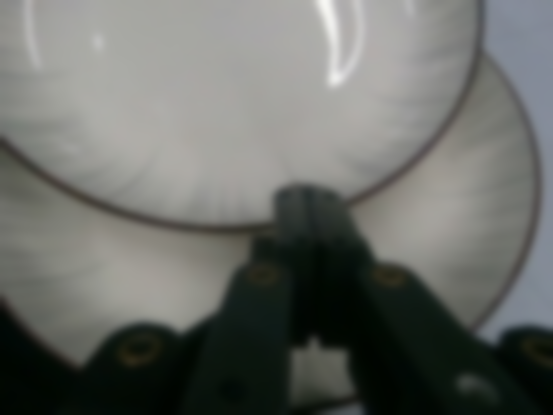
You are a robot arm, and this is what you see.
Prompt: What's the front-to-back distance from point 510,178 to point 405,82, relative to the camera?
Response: approximately 3.3 cm

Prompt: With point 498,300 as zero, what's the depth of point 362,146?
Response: approximately 5.4 cm

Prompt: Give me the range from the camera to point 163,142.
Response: approximately 15.4 cm

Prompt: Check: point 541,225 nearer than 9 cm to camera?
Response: nope

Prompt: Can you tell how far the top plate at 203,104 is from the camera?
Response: approximately 16.5 cm

